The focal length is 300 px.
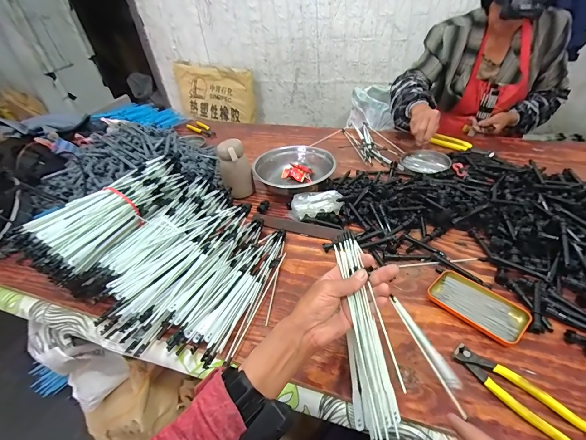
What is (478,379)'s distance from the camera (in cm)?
41.3

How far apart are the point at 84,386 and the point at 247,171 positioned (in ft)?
2.560

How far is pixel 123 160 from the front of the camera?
911 mm

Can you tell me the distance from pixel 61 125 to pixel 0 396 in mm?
1218

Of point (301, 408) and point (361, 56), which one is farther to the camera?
point (361, 56)

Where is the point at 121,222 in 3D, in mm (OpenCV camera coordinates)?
(-322, 6, 582)

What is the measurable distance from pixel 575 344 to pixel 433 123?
62.9 cm

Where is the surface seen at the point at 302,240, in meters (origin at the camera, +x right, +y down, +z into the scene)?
(0.023, 0.049, 0.684)

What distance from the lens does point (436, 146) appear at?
1017mm

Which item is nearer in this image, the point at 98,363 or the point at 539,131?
the point at 98,363

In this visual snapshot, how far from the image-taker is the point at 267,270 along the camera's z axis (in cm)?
59.8

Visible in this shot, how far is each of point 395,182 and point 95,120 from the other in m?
1.116

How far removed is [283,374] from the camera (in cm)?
36.3

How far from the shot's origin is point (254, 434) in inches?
12.91

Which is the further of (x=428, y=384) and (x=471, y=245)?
(x=471, y=245)

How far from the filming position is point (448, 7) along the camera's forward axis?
1.605 m

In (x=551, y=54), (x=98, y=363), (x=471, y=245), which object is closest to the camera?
(x=471, y=245)

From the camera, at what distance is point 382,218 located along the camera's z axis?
68.2 centimetres

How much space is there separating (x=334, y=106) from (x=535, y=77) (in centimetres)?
115.3

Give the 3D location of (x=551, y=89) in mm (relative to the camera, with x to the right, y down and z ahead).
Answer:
(980, -490, 1145)

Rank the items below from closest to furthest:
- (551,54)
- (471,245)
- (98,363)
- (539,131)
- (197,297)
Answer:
(197,297) → (471,245) → (98,363) → (551,54) → (539,131)

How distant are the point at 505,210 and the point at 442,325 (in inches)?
13.34

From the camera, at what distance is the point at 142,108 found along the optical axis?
5.203 feet
